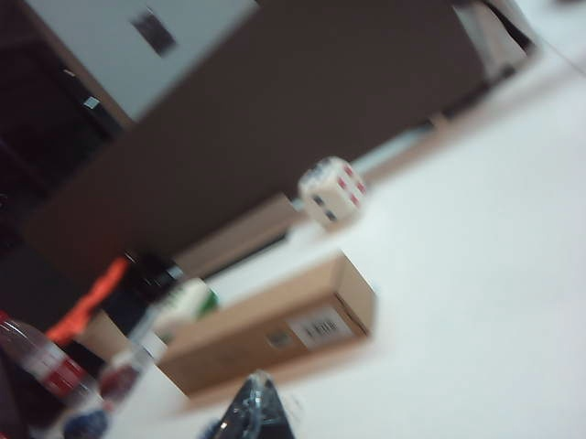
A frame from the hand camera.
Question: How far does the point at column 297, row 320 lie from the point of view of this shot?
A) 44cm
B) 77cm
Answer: A

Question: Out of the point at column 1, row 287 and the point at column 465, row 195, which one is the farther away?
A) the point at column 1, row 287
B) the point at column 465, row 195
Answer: A

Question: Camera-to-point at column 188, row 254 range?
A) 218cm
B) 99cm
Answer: B

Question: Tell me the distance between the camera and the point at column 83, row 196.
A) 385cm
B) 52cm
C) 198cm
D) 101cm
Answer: D

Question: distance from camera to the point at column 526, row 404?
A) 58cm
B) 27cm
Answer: B

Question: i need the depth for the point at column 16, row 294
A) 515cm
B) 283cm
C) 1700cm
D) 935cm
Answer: B

